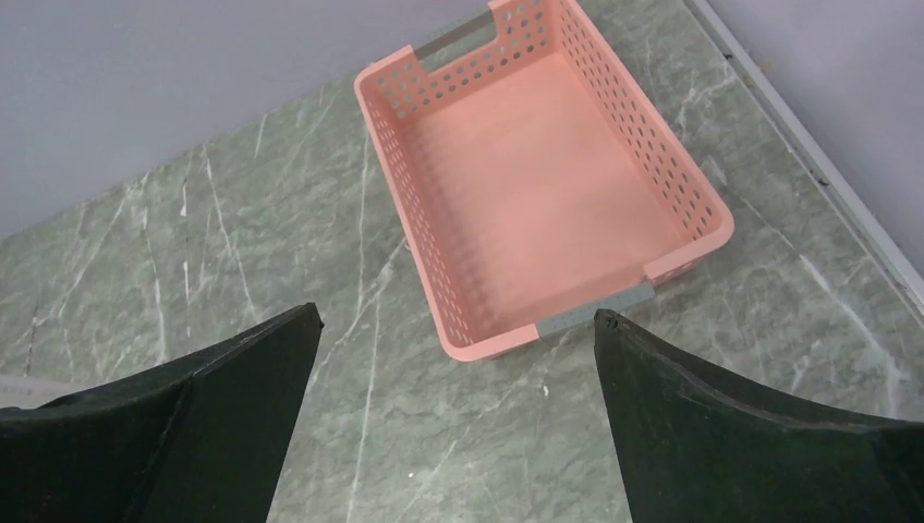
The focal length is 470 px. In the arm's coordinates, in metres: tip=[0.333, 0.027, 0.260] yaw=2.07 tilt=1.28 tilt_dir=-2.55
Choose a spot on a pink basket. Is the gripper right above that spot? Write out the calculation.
Pink basket: pixel (458, 314)
Going straight down, the gripper lands at: (561, 403)
Offset right in the image: about -0.071 m
Offset up in the image: about 0.065 m
Image right, in the arm's axes = (cos(yaw), sin(yaw)) = (cos(2.07), sin(2.07)) = (-0.479, 0.878)
Image up, in the arm's axes = (-sin(yaw), cos(yaw)) = (-0.878, -0.479)
Move = offset right * image right + offset up * image up = -0.071 * (-0.479, 0.878) + 0.065 * (-0.878, -0.479) = (-0.023, -0.093) m
Goal = tip + move = (0.333, 0.027) + (-0.023, -0.093) = (0.310, -0.066) m
Length of the move = sqrt((-0.023)^2 + (-0.093)^2) = 0.096 m
Lined up (within 0.02 m)? 0.096 >= 0.02, so no
